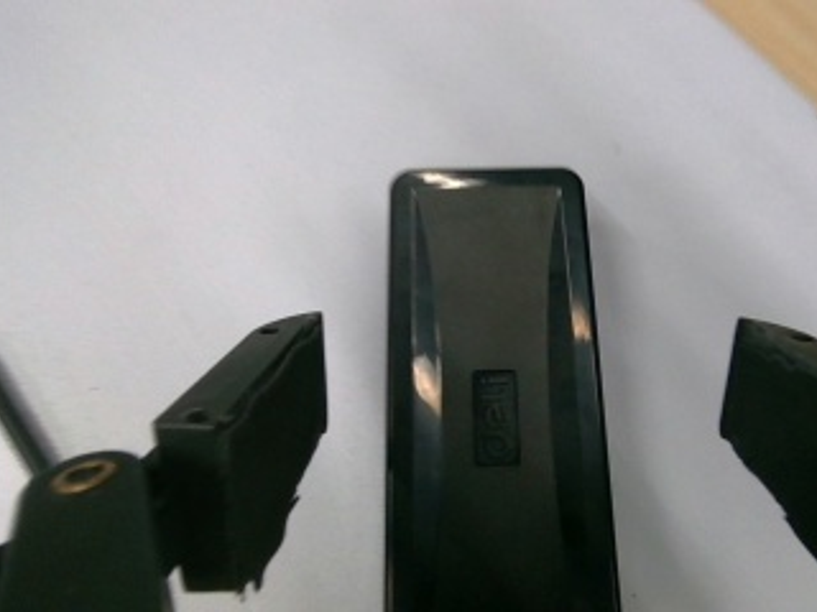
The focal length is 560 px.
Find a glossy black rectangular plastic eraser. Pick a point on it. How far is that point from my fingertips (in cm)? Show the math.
Where the fingertips would meet: pixel (512, 338), depth ≈ 11.2 cm
Glossy black rectangular plastic eraser: pixel (501, 541), depth ≈ 11.7 cm
Ahead = object depth - fingertip depth = 11.7 - 11.2 = 0.5 cm
Right of the fingertips ≈ -0.2 cm
Down from the fingertips ≈ 4.4 cm
Distance = sqrt(ahead^2 + right^2 + down^2) = sqrt(0.5^2 + (-0.2)^2 + 4.4^2) = 4.4 cm
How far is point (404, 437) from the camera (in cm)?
12.3
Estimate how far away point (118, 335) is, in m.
0.159
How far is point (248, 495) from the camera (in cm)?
7.0
